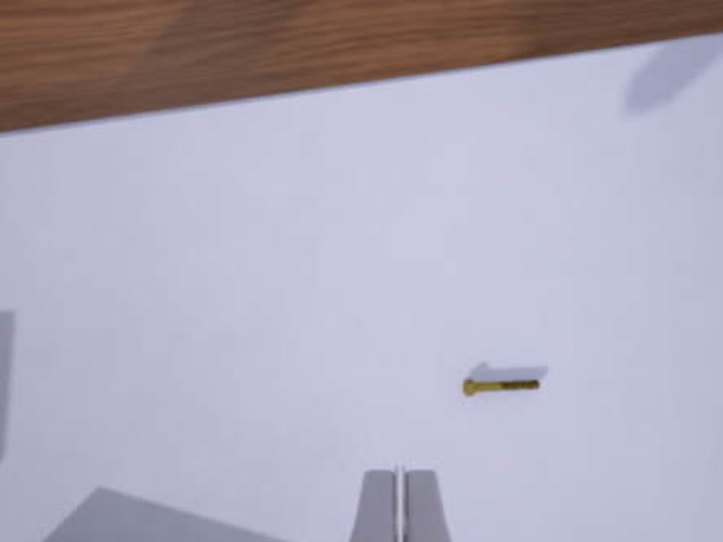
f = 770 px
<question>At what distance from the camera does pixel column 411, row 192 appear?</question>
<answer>250 millimeters</answer>
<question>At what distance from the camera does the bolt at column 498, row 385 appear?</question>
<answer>247 millimeters</answer>
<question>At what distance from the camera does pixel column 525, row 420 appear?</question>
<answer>252 millimeters</answer>
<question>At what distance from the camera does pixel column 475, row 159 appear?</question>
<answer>258 millimeters</answer>
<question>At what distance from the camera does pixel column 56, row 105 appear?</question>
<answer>1032 millimeters</answer>
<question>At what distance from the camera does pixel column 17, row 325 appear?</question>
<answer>217 millimeters</answer>
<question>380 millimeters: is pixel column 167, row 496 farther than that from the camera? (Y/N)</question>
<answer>N</answer>
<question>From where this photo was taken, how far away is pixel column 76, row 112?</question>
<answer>1038 millimeters</answer>
